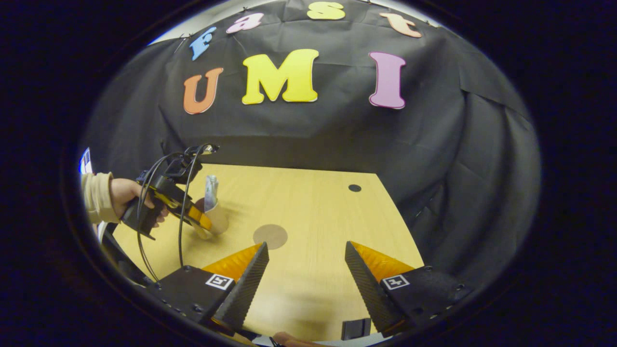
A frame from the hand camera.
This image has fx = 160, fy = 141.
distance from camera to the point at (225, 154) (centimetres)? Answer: 71.1 centimetres.
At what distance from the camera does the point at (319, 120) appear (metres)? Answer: 0.598 metres.
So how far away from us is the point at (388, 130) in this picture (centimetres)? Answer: 56.2 centimetres.
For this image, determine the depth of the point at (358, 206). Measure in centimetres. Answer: 47.4 centimetres.
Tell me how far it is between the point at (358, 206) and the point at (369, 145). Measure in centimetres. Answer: 31.3 centimetres.
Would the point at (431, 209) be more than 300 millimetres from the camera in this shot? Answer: Yes.
